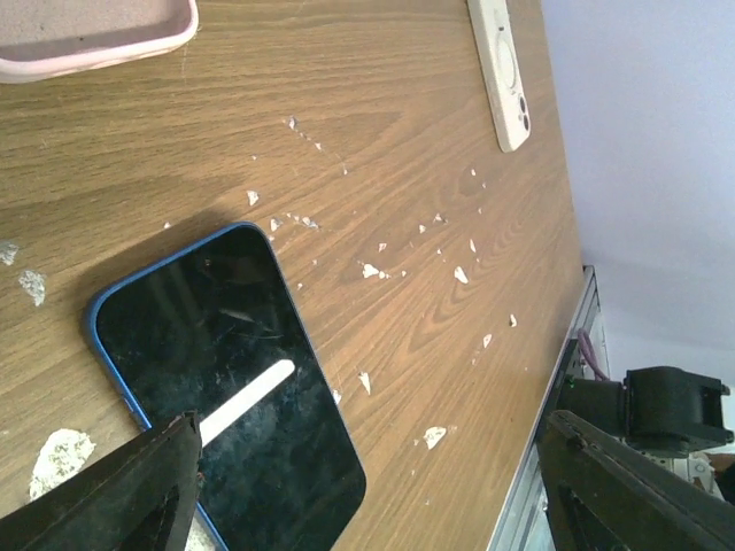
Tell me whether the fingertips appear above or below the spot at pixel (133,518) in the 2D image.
Above.
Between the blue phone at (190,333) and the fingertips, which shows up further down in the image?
The fingertips.
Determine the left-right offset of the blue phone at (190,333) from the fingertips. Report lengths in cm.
Left by 5.9 centimeters.
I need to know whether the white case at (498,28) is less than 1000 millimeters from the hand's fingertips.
Yes.
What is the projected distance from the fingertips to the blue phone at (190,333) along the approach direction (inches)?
2.2 inches.
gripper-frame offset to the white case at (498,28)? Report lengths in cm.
Right by 11.9 centimeters, up by 10.4 centimeters, forward by 39.1 centimeters.
